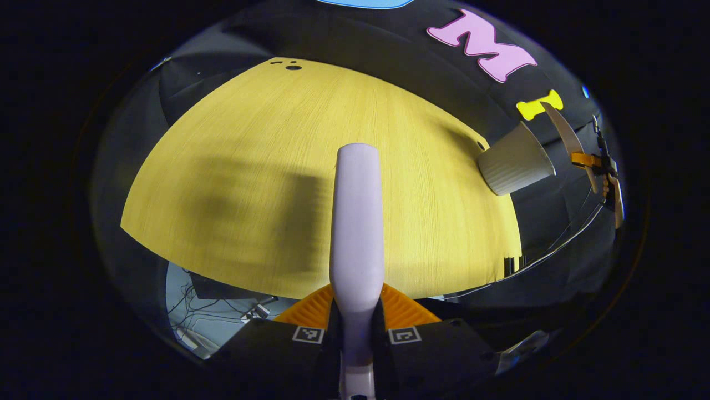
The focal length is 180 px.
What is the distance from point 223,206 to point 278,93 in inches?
11.81

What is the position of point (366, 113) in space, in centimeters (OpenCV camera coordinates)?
(2.8, -23.3, 35.8)

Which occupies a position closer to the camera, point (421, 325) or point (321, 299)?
point (421, 325)

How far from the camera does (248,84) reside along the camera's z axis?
0.911 feet

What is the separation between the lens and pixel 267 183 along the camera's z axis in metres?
0.223

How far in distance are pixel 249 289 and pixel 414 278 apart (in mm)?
235

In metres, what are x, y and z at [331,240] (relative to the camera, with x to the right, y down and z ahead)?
(-0.015, 0.028, 0.113)

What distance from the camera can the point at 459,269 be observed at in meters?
0.284

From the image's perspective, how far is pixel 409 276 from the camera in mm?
243

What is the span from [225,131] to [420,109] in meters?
0.535

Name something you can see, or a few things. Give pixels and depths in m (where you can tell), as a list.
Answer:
- small broom (356, 216): 0.113 m
- yellow desktop (238, 166): 0.214 m
- white ribbed garbage bin (515, 165)
- floor (194, 311)
- dustpan (566, 135)

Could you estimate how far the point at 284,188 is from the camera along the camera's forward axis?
229mm

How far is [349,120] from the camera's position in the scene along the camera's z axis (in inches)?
12.84

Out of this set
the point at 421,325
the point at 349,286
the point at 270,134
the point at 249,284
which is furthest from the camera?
the point at 270,134

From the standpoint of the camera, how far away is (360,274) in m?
0.099

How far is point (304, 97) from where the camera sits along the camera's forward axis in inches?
12.39

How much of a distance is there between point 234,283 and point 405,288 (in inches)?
9.38

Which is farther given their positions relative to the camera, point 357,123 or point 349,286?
point 357,123
